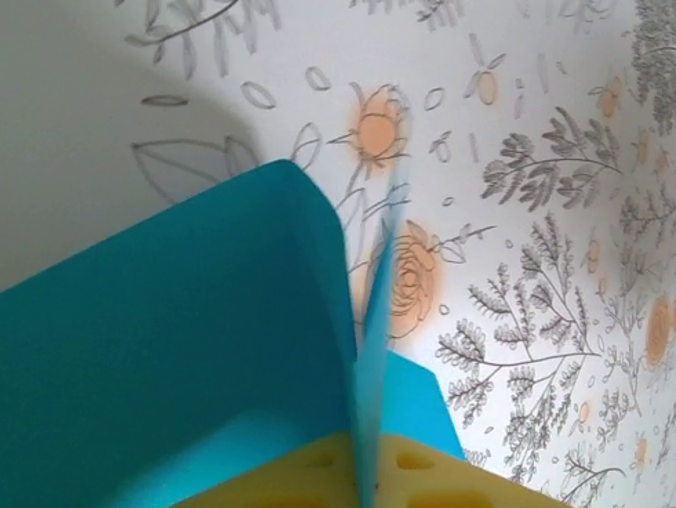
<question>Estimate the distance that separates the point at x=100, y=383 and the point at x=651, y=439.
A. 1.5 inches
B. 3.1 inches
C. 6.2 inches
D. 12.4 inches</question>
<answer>D</answer>
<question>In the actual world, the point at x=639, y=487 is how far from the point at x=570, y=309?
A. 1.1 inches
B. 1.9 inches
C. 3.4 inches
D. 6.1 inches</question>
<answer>D</answer>
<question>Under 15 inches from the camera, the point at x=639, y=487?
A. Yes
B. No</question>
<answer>A</answer>
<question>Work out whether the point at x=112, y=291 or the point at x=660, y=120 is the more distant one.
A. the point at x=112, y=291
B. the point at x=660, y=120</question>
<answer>B</answer>
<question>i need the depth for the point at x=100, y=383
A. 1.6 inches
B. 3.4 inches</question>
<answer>B</answer>
